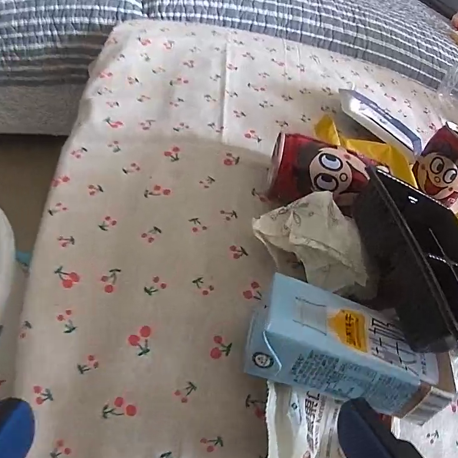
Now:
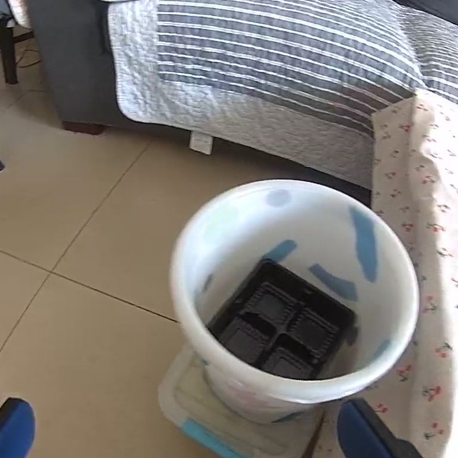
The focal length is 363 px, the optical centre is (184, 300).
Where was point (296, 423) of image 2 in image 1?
hidden
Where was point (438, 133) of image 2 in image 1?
[121, 64]
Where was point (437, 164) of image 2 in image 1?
[97, 101]
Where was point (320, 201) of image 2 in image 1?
out of view
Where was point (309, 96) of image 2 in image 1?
[32, 68]
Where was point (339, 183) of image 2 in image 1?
hidden
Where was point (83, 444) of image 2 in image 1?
out of view
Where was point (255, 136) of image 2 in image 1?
[3, 121]
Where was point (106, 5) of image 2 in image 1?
out of view
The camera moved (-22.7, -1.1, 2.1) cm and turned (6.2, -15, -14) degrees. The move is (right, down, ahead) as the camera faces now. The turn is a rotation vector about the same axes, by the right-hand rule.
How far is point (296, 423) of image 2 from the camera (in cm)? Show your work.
Same point in image 1: hidden, so can't triangulate
Estimated depth ≈ 36.5 cm
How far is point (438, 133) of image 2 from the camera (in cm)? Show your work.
Same point in image 1: (121, 64)
Lens distortion: too large to triangulate
Estimated depth ≈ 32.3 cm
